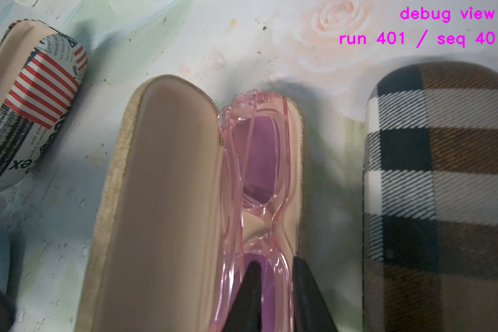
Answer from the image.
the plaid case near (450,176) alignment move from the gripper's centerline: right by 6.7 centimetres, up by 3.8 centimetres
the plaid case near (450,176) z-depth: 8.6 centimetres
